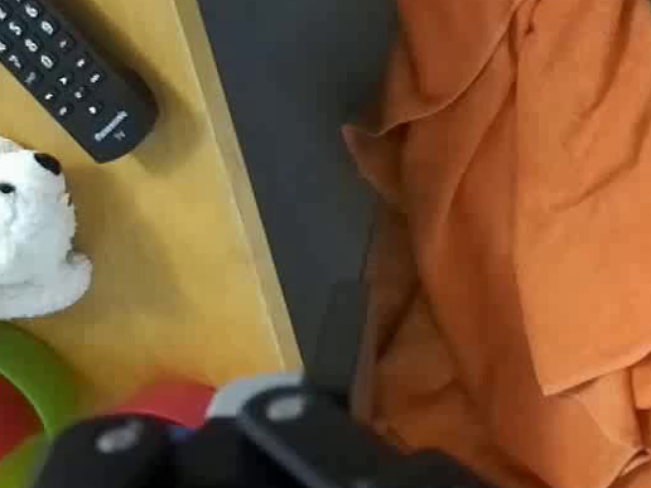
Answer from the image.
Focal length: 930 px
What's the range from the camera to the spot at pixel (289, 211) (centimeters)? 80 centimeters
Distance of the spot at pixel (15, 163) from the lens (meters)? 0.51 meters
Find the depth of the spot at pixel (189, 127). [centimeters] 51 centimeters
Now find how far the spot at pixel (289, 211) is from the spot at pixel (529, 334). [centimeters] 24 centimeters
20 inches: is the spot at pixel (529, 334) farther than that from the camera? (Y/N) Y
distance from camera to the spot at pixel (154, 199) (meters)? 0.54 meters
